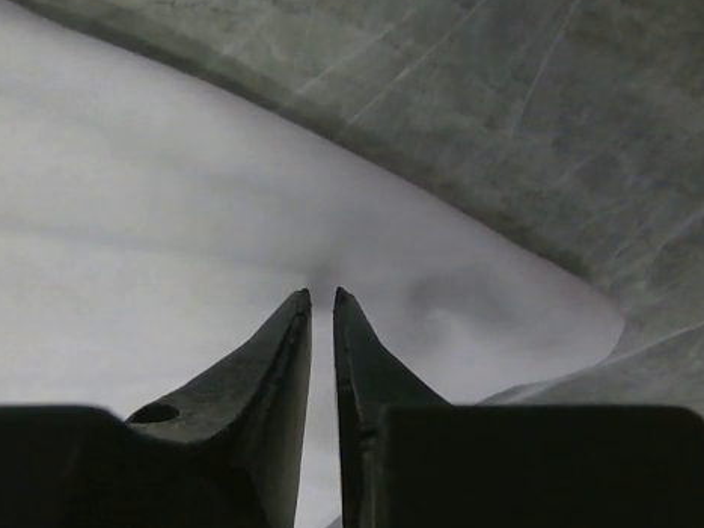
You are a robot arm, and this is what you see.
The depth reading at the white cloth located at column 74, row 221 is 0.13 meters.
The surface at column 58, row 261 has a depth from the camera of 0.14 meters.
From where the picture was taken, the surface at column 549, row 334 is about 0.18 meters away.
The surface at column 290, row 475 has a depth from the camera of 0.12 meters.
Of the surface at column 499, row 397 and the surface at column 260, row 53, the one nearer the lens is the surface at column 260, row 53.
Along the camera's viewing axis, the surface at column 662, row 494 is 0.03 meters out.
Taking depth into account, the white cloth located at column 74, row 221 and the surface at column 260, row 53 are 0.06 meters apart.
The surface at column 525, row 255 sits 0.17 meters from the camera.
